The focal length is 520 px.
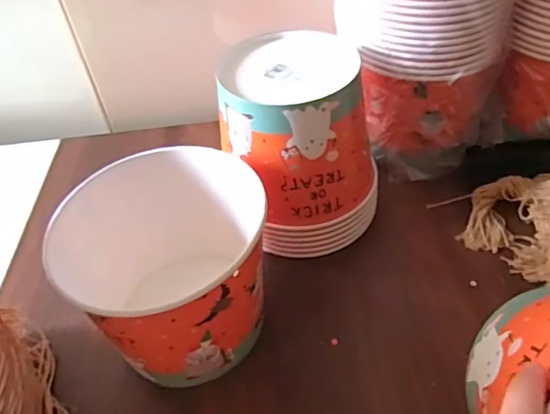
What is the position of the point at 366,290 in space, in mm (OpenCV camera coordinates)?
(87, 78, 491)

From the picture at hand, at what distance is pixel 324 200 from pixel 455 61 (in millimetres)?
183

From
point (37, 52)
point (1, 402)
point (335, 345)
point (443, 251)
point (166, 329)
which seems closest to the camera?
point (166, 329)

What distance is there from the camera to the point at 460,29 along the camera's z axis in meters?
0.453

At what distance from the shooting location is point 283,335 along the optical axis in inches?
18.24

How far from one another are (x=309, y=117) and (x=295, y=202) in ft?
0.295

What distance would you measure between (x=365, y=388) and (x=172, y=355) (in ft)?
0.509

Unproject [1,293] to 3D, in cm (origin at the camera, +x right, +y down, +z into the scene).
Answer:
(-27.1, 8.4, 55.1)

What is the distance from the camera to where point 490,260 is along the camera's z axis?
1.641ft

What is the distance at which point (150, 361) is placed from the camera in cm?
40.6

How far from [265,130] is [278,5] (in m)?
0.450

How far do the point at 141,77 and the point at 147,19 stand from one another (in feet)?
0.275

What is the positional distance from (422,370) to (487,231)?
0.169m

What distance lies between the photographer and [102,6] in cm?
69.0

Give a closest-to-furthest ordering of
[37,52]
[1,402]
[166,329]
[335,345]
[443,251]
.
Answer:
[166,329] < [1,402] < [335,345] < [443,251] < [37,52]

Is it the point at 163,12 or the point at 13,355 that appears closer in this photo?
the point at 13,355

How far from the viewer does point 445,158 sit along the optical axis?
0.577 m

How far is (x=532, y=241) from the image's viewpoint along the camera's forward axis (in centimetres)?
50.2

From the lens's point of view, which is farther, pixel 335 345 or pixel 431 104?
pixel 431 104

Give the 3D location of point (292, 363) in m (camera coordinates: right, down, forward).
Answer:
(0.016, 0.129, 0.444)

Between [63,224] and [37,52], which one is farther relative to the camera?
[37,52]

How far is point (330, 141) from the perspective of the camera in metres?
0.452

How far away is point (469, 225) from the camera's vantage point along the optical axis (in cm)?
52.8
